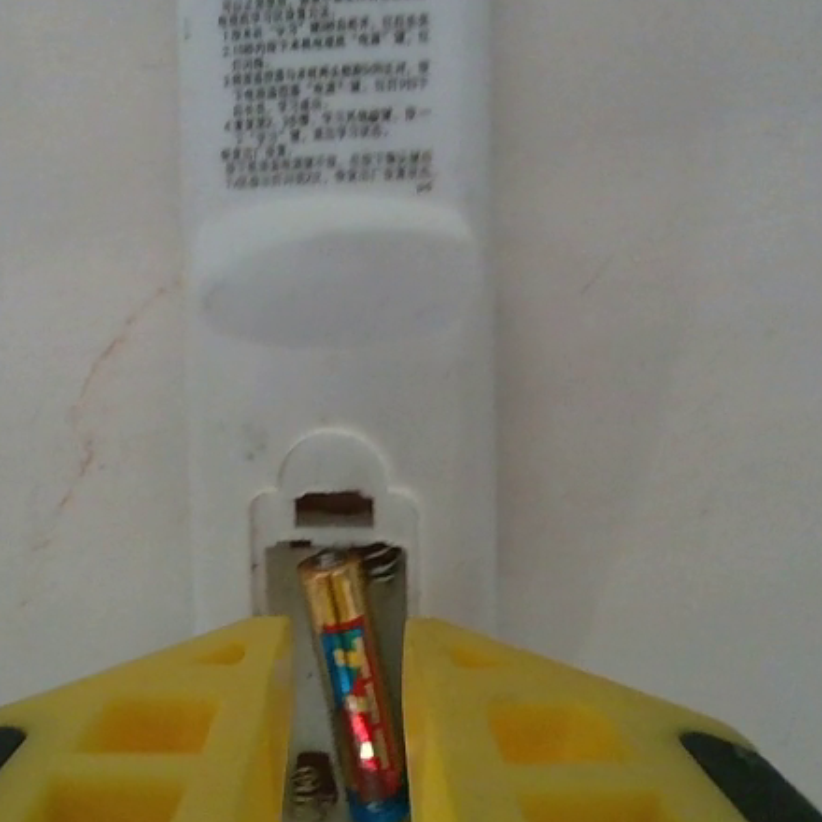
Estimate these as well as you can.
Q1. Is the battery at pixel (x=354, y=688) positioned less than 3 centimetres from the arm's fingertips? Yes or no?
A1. yes

